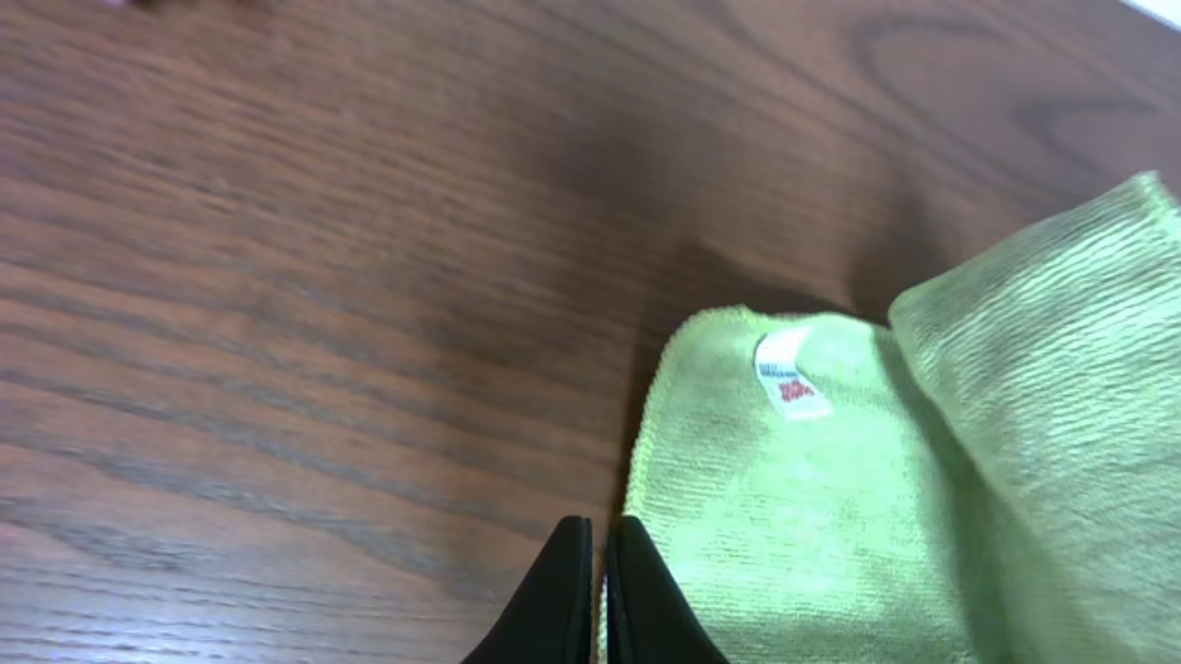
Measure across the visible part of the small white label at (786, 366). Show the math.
Actual size ≈ 2.9 cm
Opposite edges: (776, 332), (801, 417)
Apparent size = sqrt((801 - 776)^2 + (417 - 332)^2) = 89 px
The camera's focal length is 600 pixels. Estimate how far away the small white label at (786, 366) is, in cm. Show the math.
Depth = focal length * actual size / apparent size = 600 * 2.9 / 89 = 19.6 cm
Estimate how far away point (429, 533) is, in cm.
17.7
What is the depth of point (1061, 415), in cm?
14.5
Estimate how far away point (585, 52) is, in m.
0.225
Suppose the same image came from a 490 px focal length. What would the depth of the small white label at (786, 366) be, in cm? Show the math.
Depth = focal length * actual size / apparent size = 490 * 2.9 / 89 = 16.0 cm
